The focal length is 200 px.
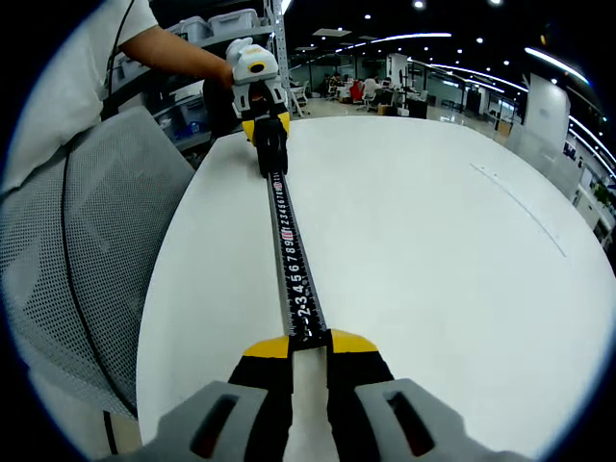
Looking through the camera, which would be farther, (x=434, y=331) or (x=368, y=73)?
(x=368, y=73)

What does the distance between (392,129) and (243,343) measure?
1.967ft

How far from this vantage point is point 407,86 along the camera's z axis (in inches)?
149.60

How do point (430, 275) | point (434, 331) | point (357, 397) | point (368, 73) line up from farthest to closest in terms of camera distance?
1. point (368, 73)
2. point (430, 275)
3. point (434, 331)
4. point (357, 397)

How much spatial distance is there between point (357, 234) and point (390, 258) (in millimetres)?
42

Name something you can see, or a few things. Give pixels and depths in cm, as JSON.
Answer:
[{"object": "blade", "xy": [292, 269], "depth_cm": 15.8}, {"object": "case", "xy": [270, 145], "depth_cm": 26.6}]

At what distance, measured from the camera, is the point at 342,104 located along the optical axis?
478.2 centimetres

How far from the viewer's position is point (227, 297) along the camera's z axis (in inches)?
6.06

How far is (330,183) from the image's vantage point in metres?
0.27

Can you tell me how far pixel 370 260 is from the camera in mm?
174

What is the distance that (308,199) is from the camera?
9.65 inches

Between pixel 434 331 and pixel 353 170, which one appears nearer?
pixel 434 331

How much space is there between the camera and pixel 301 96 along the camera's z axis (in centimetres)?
424.9

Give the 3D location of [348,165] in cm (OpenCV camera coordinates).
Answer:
(6.0, -12.0, 31.3)

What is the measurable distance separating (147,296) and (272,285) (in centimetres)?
13.7

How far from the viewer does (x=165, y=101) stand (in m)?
0.93

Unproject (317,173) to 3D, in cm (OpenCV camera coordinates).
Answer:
(0.8, -9.7, 29.4)

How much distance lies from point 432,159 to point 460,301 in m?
0.32
